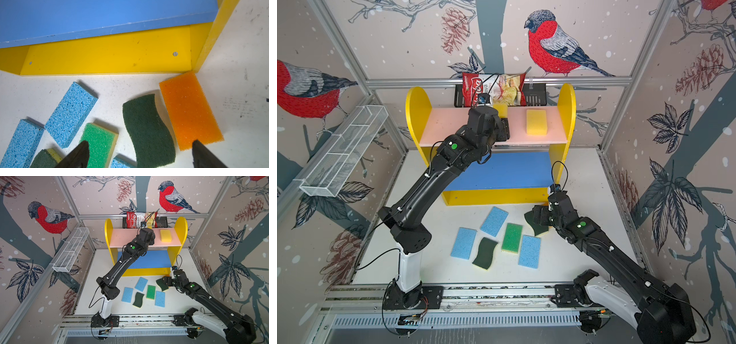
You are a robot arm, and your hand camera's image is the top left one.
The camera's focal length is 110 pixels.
The camera depth at point (x=217, y=78) is 21 cm.
The z-distance from the camera to the orange sponge at pixel (x=189, y=109) is 19 cm.
The dark-green sponge at pixel (x=147, y=132) is at a depth of 20 cm.
